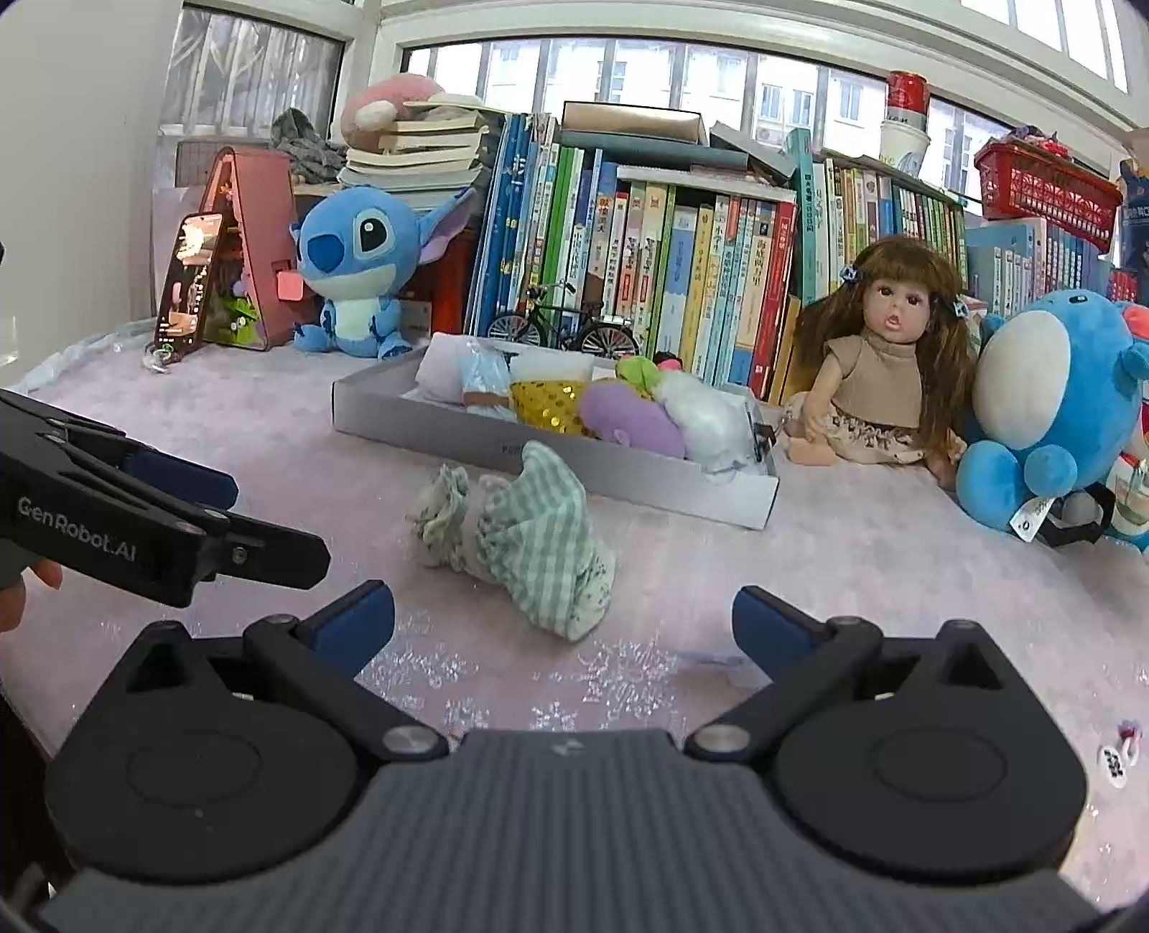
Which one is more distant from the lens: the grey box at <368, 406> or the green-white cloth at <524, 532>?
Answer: The grey box.
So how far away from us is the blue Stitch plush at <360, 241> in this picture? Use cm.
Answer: 47 cm.
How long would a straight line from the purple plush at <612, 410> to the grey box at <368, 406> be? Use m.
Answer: 0.16 m.
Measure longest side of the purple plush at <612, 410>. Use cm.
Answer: 7 cm.
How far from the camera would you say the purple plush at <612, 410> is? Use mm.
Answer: 337 mm.
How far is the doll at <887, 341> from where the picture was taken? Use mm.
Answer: 426 mm.
